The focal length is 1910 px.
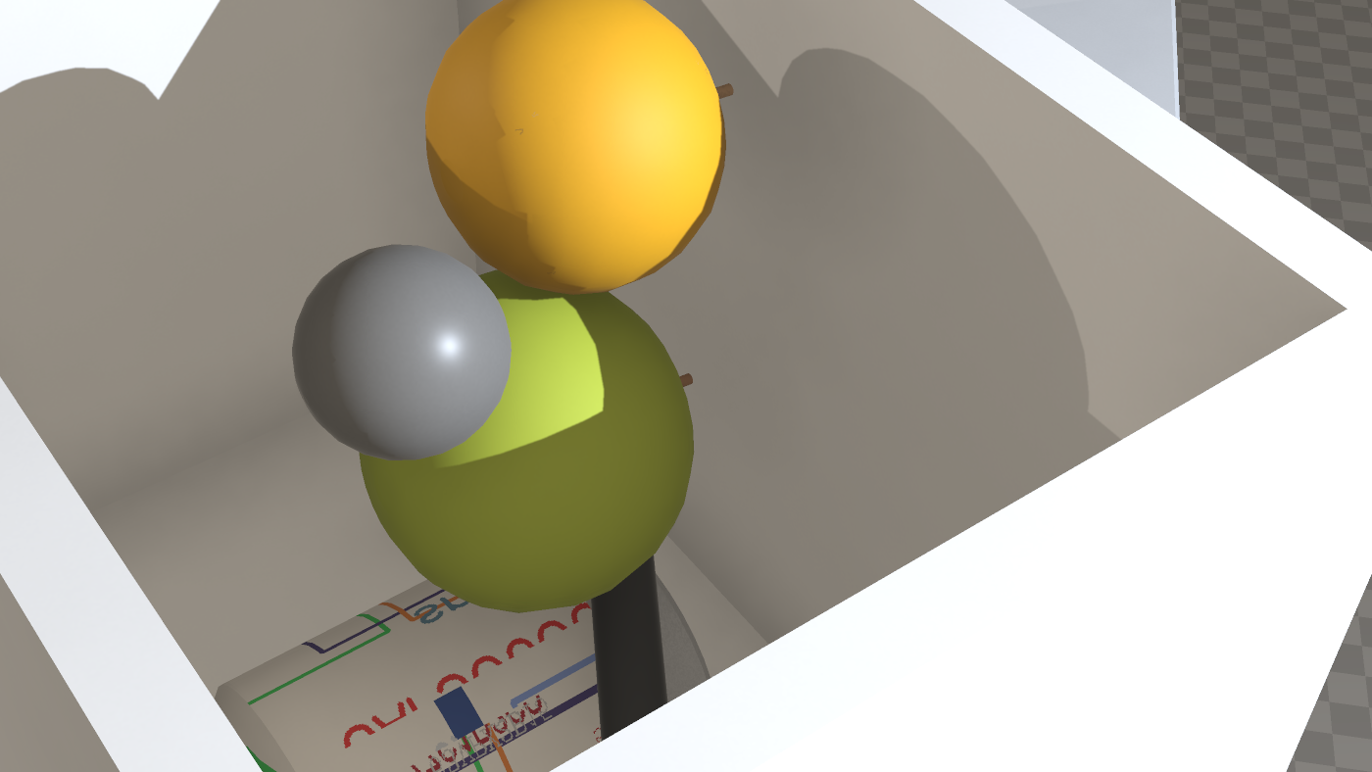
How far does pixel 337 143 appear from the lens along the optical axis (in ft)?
1.688

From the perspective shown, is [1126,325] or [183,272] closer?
[1126,325]

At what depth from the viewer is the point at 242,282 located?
52.4cm

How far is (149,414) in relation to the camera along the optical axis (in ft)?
1.746

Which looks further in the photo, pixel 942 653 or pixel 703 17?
pixel 703 17

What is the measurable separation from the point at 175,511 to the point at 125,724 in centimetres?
32.0

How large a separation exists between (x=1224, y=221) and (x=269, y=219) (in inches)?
11.47

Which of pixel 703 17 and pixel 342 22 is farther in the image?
pixel 342 22

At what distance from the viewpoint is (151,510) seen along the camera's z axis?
542 millimetres

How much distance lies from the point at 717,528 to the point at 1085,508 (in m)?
0.255

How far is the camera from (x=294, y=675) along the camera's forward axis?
0.414 m

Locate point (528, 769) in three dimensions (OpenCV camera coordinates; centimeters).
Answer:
(-3.4, 8.3, 41.2)

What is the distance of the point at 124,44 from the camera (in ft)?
1.497

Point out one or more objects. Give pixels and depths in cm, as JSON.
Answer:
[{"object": "ball", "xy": [401, 352], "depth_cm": 33.2}]

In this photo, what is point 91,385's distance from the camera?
51.3cm

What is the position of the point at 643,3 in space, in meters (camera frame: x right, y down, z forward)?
(-0.008, -0.074, 0.366)

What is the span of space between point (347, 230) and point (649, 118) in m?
0.207

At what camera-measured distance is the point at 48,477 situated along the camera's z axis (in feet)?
0.851
